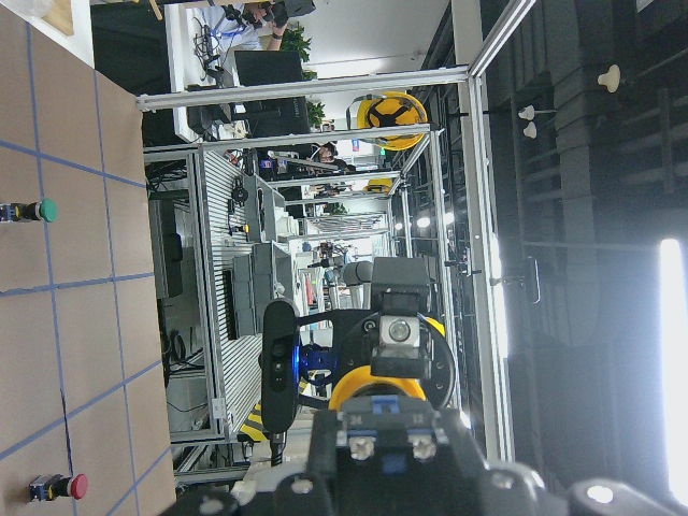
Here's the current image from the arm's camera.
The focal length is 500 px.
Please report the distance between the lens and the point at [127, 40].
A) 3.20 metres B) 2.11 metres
B
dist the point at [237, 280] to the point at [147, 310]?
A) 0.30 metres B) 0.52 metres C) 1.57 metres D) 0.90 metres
D
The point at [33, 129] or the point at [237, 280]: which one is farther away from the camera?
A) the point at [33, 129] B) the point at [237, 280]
B
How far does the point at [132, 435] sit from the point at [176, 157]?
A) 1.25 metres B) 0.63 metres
A
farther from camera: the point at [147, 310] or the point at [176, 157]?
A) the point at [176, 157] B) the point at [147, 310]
A
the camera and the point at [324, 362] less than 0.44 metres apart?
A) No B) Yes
B
